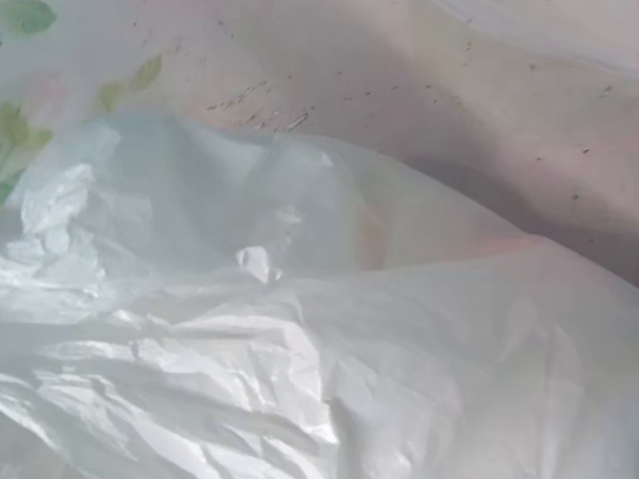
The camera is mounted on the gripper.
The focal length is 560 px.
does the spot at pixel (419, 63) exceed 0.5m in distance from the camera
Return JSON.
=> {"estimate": false}
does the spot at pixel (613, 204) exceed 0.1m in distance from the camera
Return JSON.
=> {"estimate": true}
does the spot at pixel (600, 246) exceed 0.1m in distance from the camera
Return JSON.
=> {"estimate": true}
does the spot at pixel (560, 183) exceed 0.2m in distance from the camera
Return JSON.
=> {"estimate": true}
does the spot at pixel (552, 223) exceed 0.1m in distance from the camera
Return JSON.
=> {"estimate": true}
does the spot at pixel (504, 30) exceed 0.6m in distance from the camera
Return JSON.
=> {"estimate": false}
